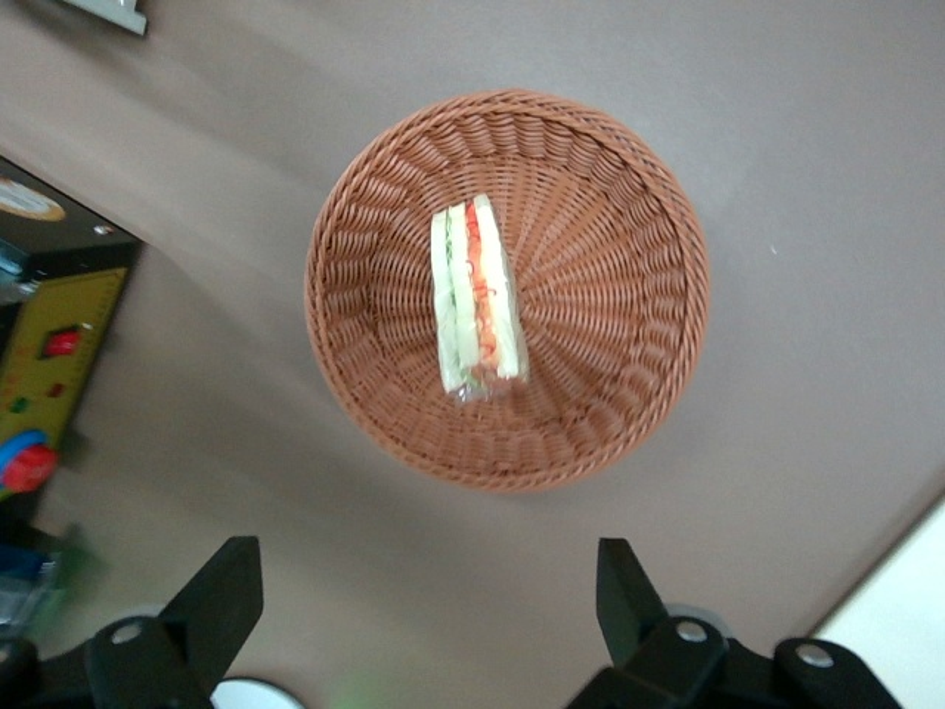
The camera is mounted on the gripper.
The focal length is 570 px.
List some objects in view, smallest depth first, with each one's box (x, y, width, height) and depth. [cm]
- wrapped sandwich: [431, 195, 98, 207], 36.2 cm
- yellow black control box: [0, 158, 140, 301], 40.4 cm
- brown wicker basket: [306, 90, 403, 402], 43.4 cm

